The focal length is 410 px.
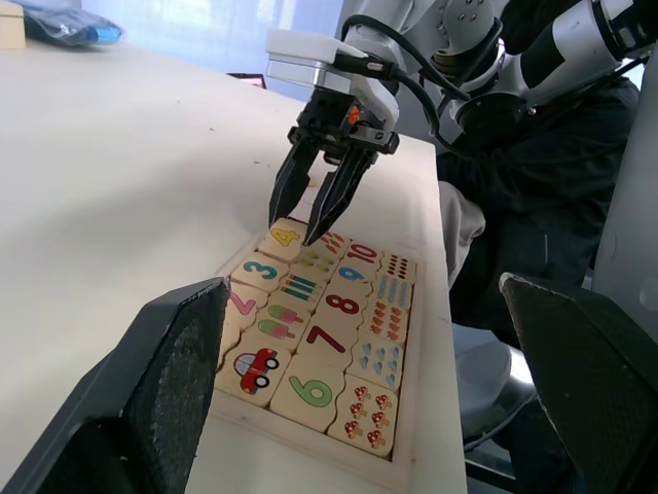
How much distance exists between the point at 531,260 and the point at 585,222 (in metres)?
0.14

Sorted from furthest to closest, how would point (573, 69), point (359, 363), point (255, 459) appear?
point (573, 69) > point (359, 363) > point (255, 459)

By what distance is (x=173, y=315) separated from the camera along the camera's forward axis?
7.1 centimetres

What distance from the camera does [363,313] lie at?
0.806 feet

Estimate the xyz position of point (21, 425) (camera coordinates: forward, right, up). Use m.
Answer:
(0.136, -0.106, -0.061)

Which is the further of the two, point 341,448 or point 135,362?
point 341,448

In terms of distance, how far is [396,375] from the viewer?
0.21 meters

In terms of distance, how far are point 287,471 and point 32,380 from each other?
0.10m

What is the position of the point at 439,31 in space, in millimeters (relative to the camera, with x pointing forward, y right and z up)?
(297, 81, 162)

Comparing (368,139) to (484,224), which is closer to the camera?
(368,139)

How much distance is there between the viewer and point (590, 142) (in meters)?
0.85

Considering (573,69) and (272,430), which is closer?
(272,430)

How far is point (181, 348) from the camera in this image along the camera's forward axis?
0.07 meters

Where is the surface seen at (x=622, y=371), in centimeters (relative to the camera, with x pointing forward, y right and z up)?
(6.3, 4.6, -1.9)

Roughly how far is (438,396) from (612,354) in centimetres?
15.5

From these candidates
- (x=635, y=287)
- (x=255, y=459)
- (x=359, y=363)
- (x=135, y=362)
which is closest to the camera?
(x=135, y=362)

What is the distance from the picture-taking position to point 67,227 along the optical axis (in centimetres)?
24.0

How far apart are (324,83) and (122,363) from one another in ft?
0.64

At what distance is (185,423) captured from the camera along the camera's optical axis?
0.241 feet

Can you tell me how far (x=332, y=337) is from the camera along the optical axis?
0.717 feet

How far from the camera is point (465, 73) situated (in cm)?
33.9

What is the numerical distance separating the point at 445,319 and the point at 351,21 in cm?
22.2

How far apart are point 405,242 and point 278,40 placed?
206 millimetres
